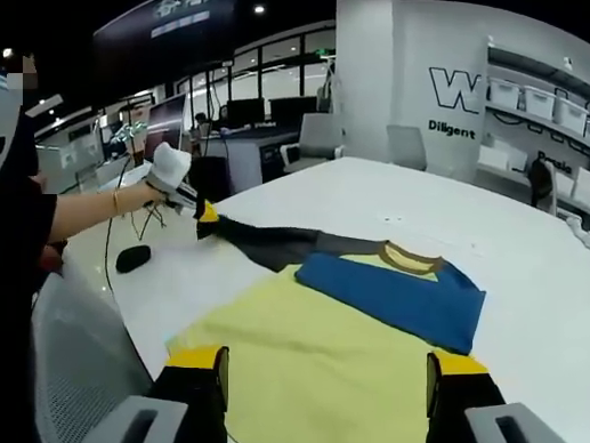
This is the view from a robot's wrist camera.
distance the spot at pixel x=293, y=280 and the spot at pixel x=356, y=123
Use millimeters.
2474 mm

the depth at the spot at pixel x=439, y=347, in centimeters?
24.2 cm

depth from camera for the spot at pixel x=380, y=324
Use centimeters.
29.4 cm

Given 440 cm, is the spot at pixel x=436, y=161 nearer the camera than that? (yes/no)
Yes

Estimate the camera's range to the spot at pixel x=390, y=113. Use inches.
87.1 in

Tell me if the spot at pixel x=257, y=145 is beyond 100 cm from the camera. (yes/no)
Yes

